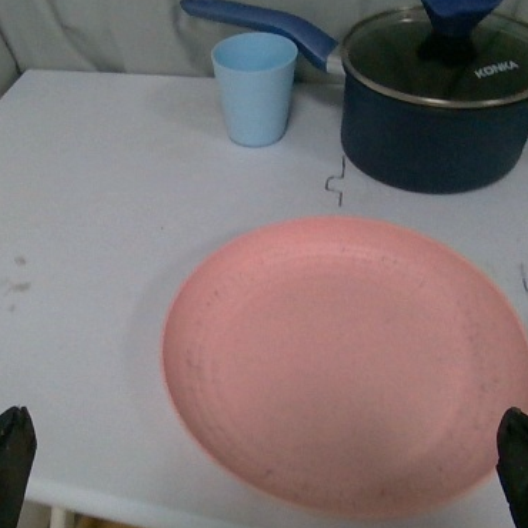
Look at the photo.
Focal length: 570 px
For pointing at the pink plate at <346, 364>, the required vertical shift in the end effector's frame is down.
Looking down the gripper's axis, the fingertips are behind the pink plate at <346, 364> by 227 mm.
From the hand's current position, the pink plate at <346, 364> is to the right.
